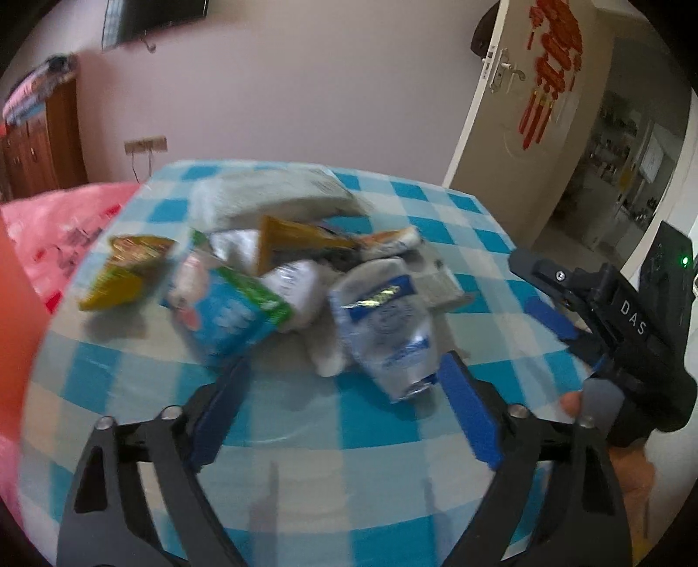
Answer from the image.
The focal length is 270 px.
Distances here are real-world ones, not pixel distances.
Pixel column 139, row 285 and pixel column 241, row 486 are 6.7 inches apart.
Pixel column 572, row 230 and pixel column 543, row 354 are 142.2 inches apart.
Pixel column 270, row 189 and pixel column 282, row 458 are 7.0 inches apart.
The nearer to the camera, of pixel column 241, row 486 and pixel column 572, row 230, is pixel column 241, row 486.
